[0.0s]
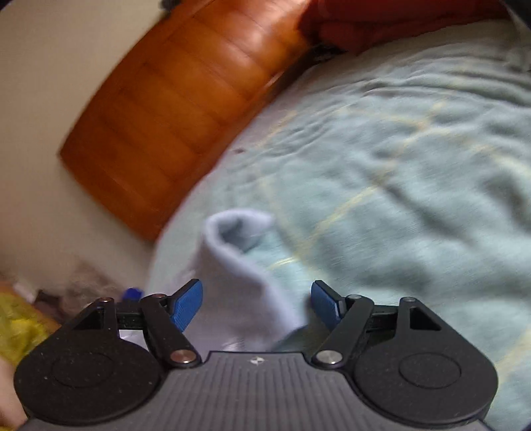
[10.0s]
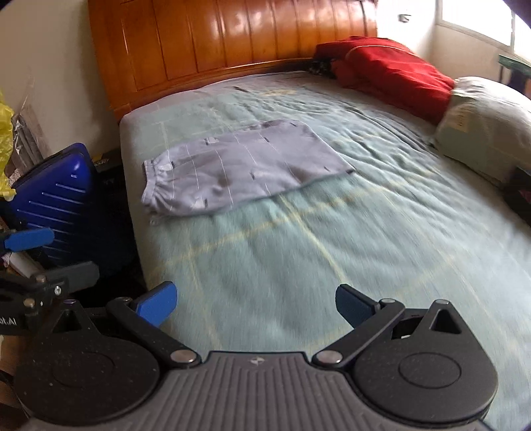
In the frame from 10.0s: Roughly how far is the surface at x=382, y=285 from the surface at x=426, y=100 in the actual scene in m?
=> The estimated distance from the surface at x=426, y=100 to the surface at x=382, y=285 is 0.671 m.
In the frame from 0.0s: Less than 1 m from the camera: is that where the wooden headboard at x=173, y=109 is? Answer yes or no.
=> Yes
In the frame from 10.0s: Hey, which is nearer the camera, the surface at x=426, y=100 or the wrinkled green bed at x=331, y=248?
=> Of the surface at x=426, y=100 and the wrinkled green bed at x=331, y=248, nearest the camera position is the wrinkled green bed at x=331, y=248.
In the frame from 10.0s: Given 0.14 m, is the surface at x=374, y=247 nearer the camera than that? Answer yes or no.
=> No
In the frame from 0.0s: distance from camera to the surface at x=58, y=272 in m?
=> The camera sees the surface at x=58, y=272 at a depth of 0.911 m.
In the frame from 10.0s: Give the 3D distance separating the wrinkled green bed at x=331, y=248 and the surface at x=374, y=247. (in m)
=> The wrinkled green bed at x=331, y=248 and the surface at x=374, y=247 sit about 0.057 m from each other.
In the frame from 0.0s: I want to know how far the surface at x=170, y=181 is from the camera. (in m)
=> The surface at x=170, y=181 has a depth from the camera of 0.794 m.
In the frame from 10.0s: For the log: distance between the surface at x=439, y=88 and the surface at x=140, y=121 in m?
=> distance from the surface at x=439, y=88 to the surface at x=140, y=121 is roughly 0.953 m
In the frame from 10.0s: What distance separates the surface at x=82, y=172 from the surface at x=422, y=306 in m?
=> The 3D distance between the surface at x=82, y=172 and the surface at x=422, y=306 comes to 0.818 m.
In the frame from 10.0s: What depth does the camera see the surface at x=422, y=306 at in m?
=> The range from the camera to the surface at x=422, y=306 is 0.219 m.
